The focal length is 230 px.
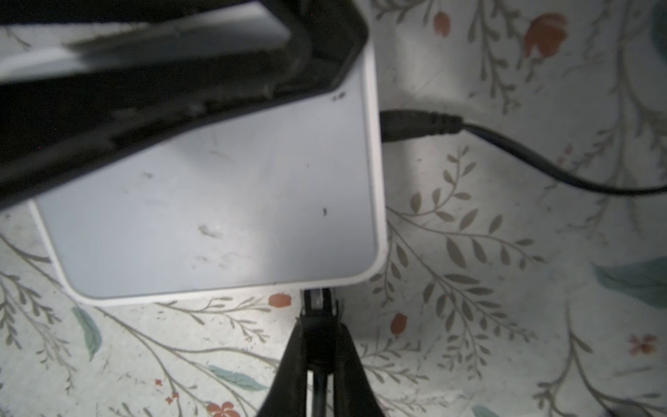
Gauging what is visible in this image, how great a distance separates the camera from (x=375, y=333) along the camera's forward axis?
9.7 centimetres

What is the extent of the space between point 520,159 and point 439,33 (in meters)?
0.047

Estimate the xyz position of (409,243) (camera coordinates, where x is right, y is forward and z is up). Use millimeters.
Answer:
(33, 87, -14)

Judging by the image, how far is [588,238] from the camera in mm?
82

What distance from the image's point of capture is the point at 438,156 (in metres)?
0.079

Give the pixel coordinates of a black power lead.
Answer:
[416,124]

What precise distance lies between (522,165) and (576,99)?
23 mm

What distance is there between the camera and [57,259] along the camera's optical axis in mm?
80

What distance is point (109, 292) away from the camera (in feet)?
0.268

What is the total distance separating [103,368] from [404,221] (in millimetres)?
153

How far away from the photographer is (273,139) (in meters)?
0.066

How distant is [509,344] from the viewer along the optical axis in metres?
0.094

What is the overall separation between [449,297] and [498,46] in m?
0.081

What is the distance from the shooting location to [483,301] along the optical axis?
0.090 metres

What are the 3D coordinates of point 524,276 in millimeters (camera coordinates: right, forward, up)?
(76, 87, -26)

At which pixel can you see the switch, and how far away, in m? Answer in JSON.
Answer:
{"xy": [216, 202], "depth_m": 0.071}

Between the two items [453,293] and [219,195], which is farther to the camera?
[453,293]

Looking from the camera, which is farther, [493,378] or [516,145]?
[493,378]
